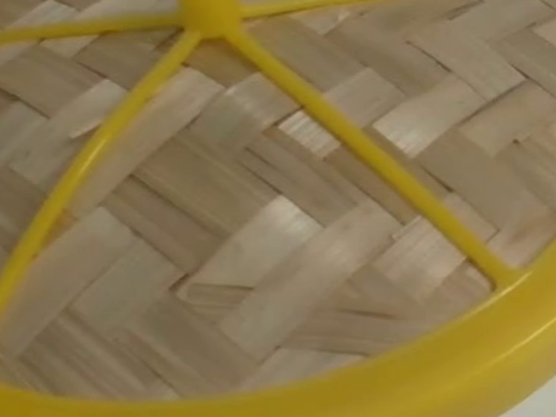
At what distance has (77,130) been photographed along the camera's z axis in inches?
12.00

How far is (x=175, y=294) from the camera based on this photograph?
0.273 m

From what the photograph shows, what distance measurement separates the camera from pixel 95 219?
28.8 cm

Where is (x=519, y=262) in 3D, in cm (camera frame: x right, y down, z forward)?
(5.0, 1.1, 26.7)

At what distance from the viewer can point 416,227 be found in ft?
0.898

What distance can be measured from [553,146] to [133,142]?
9.4 cm

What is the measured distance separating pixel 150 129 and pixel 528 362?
101mm

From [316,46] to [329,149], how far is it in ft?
0.113

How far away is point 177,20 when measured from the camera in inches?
12.56

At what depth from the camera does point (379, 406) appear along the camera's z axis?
0.822ft

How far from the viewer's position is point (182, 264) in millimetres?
276

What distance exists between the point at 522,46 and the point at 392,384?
10.4 cm

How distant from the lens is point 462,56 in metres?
0.310

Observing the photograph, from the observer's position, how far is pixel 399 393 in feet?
0.824

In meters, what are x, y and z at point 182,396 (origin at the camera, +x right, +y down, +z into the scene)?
(-0.018, 0.037, 0.259)

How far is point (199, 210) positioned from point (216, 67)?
0.134 ft

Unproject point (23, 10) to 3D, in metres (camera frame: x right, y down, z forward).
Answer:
(-0.065, -0.052, 0.350)
